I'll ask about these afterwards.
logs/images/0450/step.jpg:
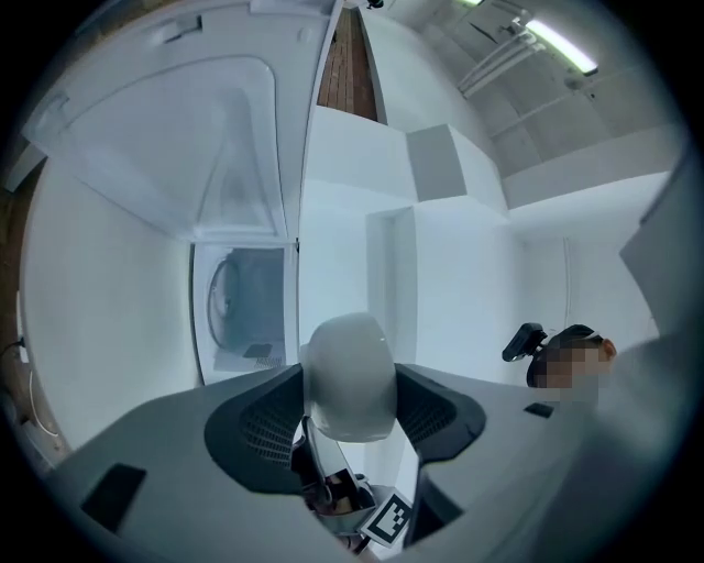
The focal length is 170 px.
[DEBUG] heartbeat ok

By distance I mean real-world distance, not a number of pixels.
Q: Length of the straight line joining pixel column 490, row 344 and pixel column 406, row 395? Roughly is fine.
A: ~1.25 metres.
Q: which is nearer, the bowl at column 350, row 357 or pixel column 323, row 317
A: The bowl at column 350, row 357.
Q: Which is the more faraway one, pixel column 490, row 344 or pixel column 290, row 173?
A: Pixel column 490, row 344.
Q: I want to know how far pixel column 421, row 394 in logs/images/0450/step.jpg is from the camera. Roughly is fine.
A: ~0.07 metres.
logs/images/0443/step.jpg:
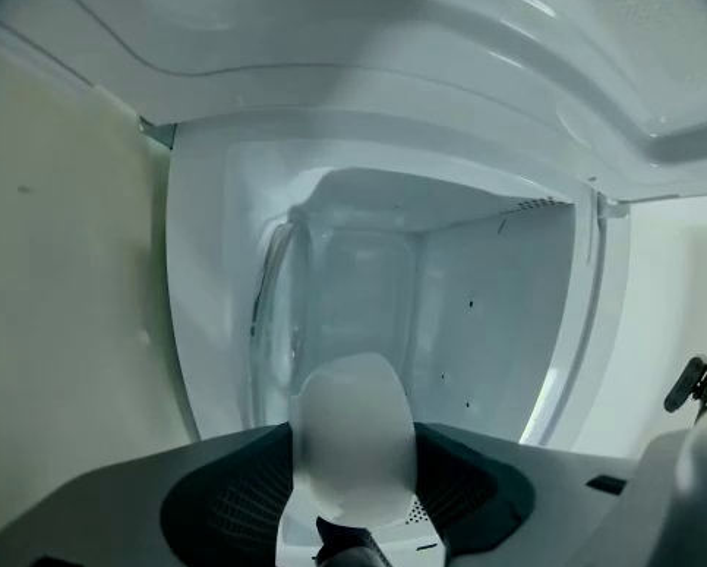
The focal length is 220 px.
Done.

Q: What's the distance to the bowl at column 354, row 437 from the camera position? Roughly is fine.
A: ~0.07 metres.
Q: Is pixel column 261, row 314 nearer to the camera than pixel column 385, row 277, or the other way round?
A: Pixel column 261, row 314.
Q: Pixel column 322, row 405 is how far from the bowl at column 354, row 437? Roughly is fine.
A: ~0.02 metres.
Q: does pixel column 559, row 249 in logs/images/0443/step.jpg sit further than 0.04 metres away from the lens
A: Yes.
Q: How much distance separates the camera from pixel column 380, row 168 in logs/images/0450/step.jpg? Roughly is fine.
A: ~0.55 metres.
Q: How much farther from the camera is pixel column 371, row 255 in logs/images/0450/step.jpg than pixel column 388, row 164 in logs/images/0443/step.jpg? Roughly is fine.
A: 0.64 metres.
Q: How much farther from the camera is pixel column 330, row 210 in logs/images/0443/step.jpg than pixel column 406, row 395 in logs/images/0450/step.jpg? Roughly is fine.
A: 0.18 metres.
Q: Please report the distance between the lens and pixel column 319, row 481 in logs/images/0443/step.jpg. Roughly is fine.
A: ~0.07 metres.
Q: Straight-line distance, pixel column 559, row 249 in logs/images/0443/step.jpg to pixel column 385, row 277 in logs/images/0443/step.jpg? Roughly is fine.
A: ~0.25 metres.
